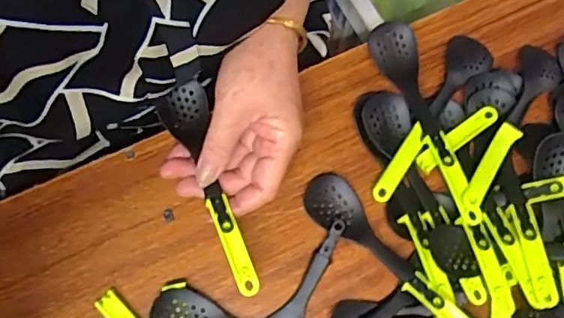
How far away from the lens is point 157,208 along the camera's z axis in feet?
1.433

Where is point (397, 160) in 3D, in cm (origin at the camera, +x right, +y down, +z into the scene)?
(9.2, 0.1, 44.1)

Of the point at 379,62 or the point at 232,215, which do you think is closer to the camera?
the point at 232,215

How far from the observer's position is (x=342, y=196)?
17.30 inches

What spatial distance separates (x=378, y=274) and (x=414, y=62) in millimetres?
175

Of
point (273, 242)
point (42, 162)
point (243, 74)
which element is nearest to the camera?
point (243, 74)

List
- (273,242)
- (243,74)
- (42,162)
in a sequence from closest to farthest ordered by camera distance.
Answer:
(243,74) → (273,242) → (42,162)

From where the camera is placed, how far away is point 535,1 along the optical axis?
0.511 meters

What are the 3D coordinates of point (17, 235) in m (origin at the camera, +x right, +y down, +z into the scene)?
(-0.205, 0.059, 0.431)

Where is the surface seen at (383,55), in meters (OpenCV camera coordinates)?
(0.084, -0.086, 0.462)

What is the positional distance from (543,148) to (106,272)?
13.81 inches

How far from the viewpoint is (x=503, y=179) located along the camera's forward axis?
43.0 centimetres

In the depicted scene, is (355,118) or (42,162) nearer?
(355,118)

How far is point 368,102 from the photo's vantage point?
45.5 cm

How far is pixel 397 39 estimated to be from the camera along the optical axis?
461 millimetres

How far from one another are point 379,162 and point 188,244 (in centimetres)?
16.4

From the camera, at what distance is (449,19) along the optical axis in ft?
1.635

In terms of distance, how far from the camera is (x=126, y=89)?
1.109ft

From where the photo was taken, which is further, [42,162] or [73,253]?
[42,162]

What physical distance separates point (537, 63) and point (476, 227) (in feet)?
0.529

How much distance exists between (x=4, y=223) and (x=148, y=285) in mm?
124

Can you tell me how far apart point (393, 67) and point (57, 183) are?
288 mm

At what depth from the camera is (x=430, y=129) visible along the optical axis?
43.8 cm
